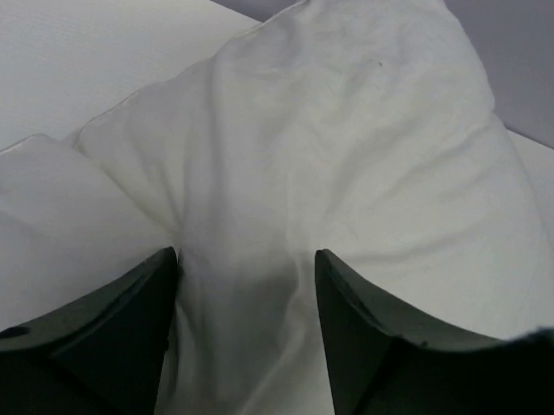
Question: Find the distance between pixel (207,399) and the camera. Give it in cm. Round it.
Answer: approx. 14 centimetres

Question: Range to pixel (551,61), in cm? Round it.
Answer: approx. 44 centimetres

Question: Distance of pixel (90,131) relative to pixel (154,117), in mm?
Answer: approx. 27 millimetres

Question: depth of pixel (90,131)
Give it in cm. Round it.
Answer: approx. 16 centimetres

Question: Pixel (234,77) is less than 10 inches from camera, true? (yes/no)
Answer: yes

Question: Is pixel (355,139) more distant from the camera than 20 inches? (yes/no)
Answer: no

